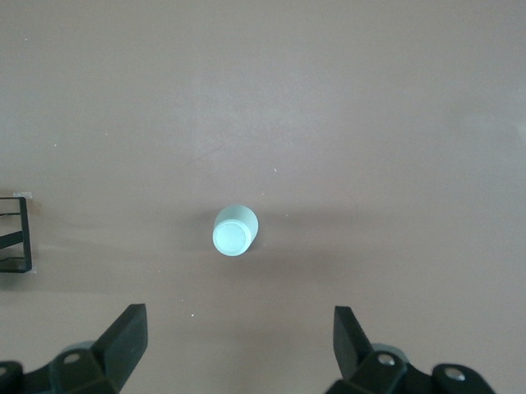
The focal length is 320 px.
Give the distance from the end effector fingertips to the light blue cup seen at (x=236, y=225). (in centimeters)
29.3 cm
